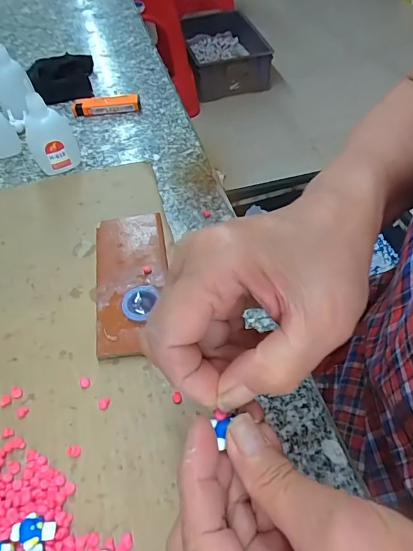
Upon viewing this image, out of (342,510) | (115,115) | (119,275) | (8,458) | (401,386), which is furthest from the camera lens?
(115,115)

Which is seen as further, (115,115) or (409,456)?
(115,115)

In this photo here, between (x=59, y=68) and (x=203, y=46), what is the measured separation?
1.788 m

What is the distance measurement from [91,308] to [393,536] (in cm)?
24.7

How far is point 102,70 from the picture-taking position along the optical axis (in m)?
0.560

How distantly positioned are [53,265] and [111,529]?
208mm

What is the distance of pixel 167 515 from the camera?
0.227m

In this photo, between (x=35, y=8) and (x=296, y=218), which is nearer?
(x=296, y=218)

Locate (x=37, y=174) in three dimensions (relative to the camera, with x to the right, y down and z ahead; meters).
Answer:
(-0.178, -0.107, 0.424)

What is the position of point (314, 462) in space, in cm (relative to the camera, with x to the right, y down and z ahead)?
(6.5, 11.3, 24.3)

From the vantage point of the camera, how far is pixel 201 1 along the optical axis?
2.238m

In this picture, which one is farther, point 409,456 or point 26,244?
point 26,244

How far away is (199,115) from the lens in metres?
1.820

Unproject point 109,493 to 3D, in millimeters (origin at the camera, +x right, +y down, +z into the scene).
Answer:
(-57, 129, 237)

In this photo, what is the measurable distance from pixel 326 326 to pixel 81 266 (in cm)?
24.1

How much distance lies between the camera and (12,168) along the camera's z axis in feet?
1.433

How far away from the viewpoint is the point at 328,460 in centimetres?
24.3

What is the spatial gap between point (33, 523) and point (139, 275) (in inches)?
6.92

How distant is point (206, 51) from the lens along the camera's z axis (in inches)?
80.17

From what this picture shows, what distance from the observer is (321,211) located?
0.175 meters

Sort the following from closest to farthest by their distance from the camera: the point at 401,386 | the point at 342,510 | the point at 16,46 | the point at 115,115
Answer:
the point at 342,510, the point at 401,386, the point at 115,115, the point at 16,46

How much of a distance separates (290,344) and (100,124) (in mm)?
410

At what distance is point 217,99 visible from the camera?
5.981ft
